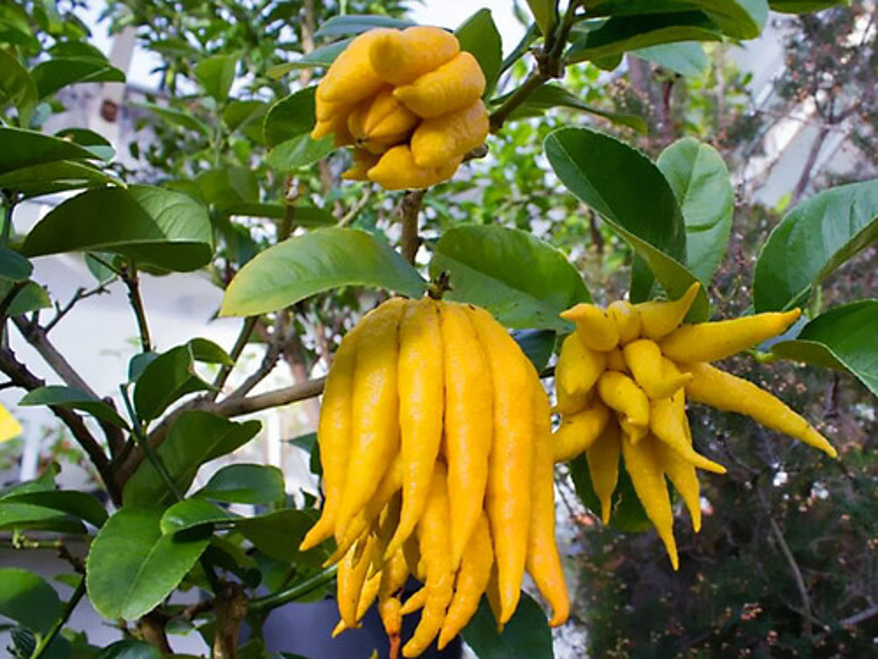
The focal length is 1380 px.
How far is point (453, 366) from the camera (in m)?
0.554
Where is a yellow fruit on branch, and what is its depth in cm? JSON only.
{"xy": [655, 399], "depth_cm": 56.5}
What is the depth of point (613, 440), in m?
0.613
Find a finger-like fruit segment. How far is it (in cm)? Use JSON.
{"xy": [508, 456], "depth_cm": 54.3}
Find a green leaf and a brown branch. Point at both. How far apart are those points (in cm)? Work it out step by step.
Green leaf: pixel (318, 271), depth ≈ 56.8 cm
Brown branch: pixel (410, 224), depth ≈ 69.3 cm
Offset across the image ≈ 4.6 cm
Depth offset = 69.3 - 56.8 = 12.5 cm
Straight-line distance = √(offset across the image² + depth offset²) = √(4.6² + 12.5²) = 13.3 cm
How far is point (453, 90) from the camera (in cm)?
57.2
